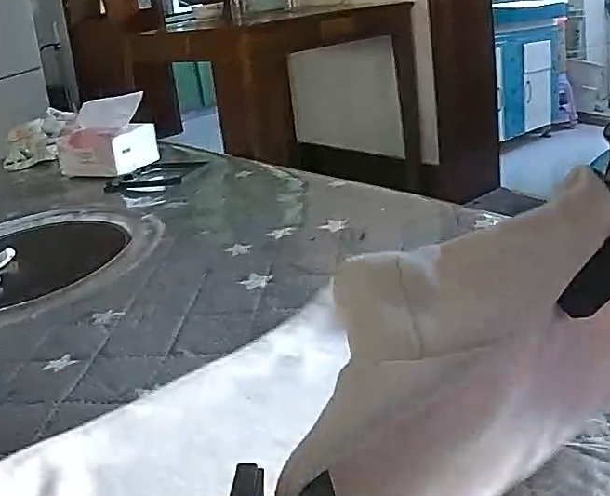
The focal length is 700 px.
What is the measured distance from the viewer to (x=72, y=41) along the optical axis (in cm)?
449.2

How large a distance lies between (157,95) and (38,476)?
165.04 inches

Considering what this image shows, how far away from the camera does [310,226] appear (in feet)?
2.109

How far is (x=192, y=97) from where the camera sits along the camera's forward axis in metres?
4.478

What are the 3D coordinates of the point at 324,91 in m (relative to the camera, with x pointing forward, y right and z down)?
(2.919, 0.088, -0.672)

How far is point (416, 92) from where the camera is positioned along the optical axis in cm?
253.5

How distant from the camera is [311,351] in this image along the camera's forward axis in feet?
1.384

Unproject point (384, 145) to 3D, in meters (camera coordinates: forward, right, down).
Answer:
(2.776, 0.322, -0.417)

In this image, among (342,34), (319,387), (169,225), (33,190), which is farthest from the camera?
(342,34)

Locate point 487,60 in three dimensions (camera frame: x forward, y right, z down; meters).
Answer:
(2.514, 0.696, -0.725)

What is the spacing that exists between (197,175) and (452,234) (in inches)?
15.13

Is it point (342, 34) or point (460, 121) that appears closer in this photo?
point (342, 34)

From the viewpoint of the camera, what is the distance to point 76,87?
14.701ft

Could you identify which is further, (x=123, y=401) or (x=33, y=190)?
(x=33, y=190)

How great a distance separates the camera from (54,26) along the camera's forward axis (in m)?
4.369

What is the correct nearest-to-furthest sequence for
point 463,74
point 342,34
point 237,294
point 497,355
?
point 497,355 → point 237,294 → point 342,34 → point 463,74

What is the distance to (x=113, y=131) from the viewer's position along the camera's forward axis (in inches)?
35.39

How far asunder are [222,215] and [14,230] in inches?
10.51

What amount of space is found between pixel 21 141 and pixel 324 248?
74.9 cm

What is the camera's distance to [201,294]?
1.744 feet

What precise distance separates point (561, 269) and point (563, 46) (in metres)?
3.523

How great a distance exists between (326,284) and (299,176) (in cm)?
30.9

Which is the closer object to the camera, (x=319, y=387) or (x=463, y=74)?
(x=319, y=387)
